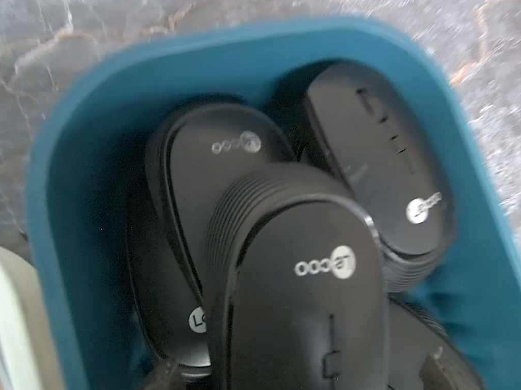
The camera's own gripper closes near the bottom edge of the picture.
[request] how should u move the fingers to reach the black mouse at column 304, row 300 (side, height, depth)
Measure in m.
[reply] 0.000 to the left / 0.022 up / 0.006 forward
